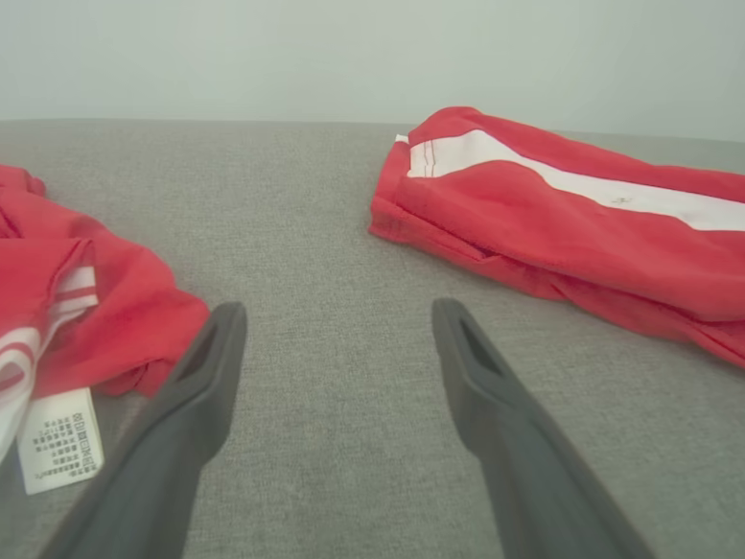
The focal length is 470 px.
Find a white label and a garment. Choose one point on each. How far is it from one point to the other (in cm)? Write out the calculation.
White label: at (60, 437), depth ≈ 16.1 cm
Garment: at (665, 233), depth ≈ 26.9 cm
Offset in the image plane ≈ 29.6 cm
Depth offset = 26.9 - 16.1 = 10.8 cm
Distance = √(offset in the image plane² + depth offset²) = √(29.6² + 10.8²) = 31.5 cm
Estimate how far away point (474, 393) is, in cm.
7.9
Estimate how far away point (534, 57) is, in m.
0.61
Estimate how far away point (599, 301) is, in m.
0.24
